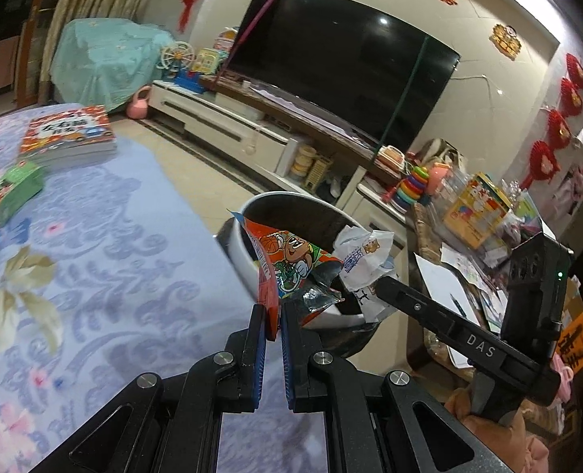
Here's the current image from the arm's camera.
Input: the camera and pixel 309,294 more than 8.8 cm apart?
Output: yes
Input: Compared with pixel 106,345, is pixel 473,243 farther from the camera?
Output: yes
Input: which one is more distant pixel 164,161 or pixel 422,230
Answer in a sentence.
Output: Pixel 164,161 is further.
